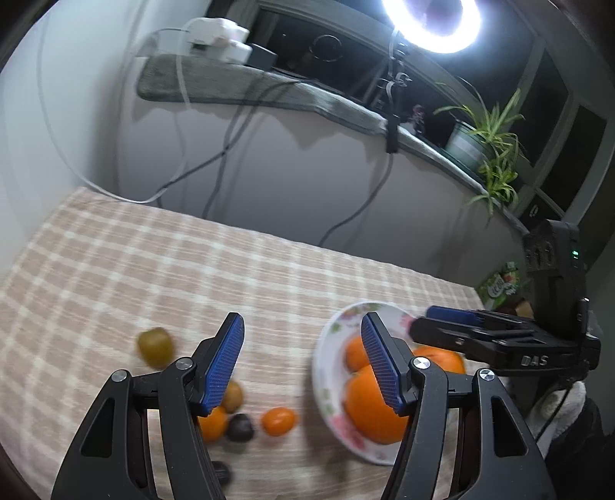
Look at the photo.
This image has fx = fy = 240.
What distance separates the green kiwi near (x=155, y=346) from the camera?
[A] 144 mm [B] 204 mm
[A] 144 mm
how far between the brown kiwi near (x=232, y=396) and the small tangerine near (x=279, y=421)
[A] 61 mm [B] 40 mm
[B] 40 mm
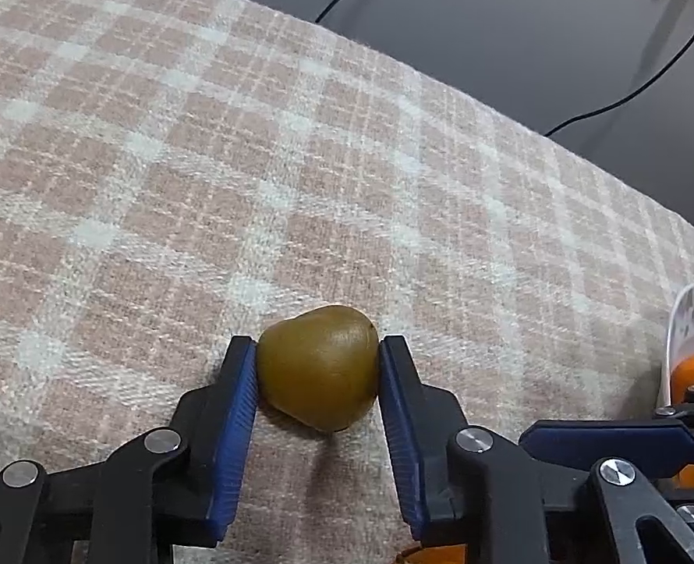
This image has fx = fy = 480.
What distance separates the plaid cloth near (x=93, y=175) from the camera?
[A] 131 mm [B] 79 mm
[A] 131 mm
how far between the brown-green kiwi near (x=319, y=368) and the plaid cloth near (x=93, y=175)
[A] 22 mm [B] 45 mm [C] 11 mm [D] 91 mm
[D] 91 mm
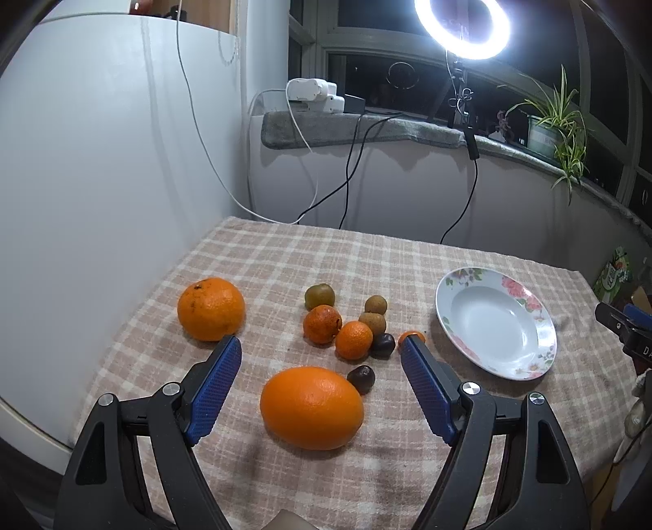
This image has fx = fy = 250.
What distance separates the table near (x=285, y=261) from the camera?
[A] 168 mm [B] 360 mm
[B] 360 mm
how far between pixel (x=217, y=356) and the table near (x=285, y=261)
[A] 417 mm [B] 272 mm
[B] 272 mm
